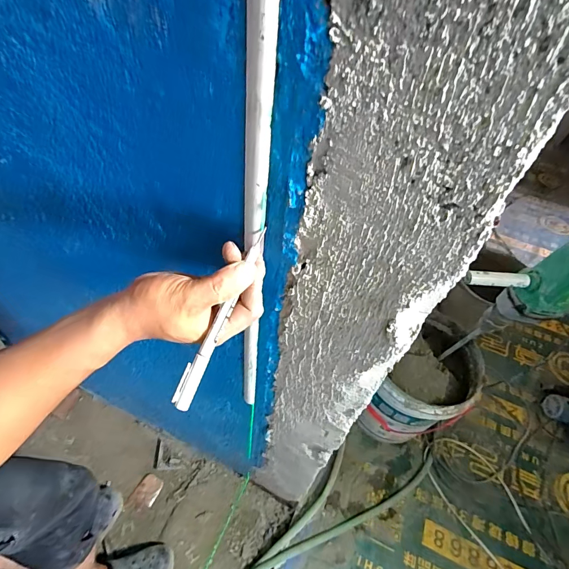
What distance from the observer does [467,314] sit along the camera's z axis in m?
1.29

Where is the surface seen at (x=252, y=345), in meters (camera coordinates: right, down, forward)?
(-0.044, 0.083, 0.478)

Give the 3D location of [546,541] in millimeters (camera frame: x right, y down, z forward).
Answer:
(740, 727, 996)

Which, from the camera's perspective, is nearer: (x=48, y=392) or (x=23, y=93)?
(x=48, y=392)

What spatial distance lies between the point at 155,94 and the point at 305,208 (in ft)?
0.47

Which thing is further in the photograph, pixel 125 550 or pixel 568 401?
pixel 568 401

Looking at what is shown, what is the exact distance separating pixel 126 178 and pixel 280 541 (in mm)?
1020

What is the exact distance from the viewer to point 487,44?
169 millimetres

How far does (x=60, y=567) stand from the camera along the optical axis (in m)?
0.68

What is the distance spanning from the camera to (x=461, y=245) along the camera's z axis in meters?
0.24

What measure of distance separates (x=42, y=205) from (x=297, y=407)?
18.00 inches

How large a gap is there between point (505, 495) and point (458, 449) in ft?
0.55

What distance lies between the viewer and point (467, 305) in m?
1.27

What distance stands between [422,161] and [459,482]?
3.910 ft

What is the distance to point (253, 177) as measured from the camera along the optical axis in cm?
27.7

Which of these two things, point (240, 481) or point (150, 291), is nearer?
point (150, 291)

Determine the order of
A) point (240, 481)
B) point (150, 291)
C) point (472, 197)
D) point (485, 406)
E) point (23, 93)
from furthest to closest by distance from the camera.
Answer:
point (485, 406) > point (240, 481) > point (23, 93) > point (150, 291) > point (472, 197)

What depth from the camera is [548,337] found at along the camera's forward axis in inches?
57.85

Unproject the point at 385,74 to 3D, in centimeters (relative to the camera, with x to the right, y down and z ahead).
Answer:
(5.6, -11.6, 19.4)

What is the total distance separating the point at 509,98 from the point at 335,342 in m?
0.27

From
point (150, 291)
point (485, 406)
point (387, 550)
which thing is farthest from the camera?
point (485, 406)

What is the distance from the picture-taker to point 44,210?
46.5 centimetres

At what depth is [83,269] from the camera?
53.5 cm
